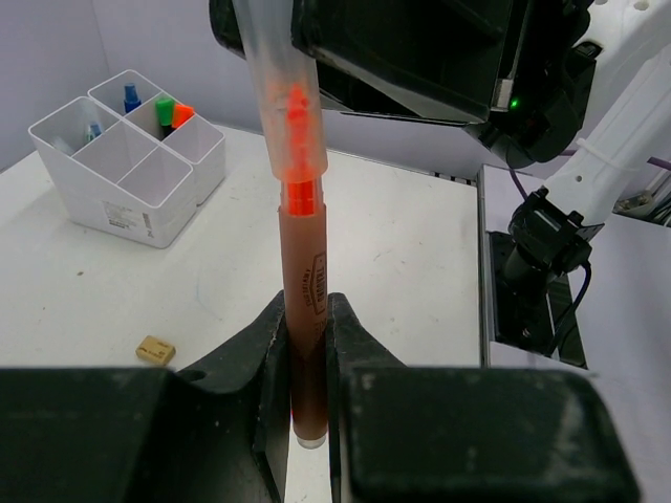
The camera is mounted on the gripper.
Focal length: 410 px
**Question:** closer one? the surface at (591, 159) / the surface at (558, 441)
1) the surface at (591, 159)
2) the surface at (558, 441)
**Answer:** 2

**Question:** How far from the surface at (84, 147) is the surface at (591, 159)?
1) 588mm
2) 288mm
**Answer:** 1

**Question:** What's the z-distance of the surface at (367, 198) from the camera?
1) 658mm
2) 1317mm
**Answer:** 1

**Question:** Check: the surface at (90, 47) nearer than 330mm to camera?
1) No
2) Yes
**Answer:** 1

